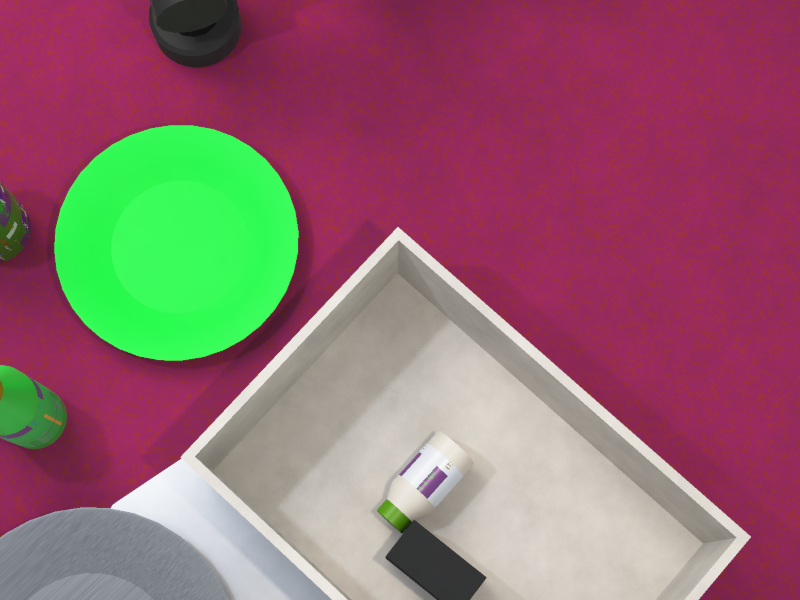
- Set the gripper width for the bottle at pixel x=425, y=482: how wide is it, in cm?
= 4.2
- Any idea how wide the plate at pixel x=176, y=242 is, in cm?
= 22.0
- For this image, determine the depth of the bottle at pixel x=425, y=482. Give it in cm.
= 114.8
- Figure out the length of the bottle at pixel x=425, y=482. Give it in cm.
= 8.7
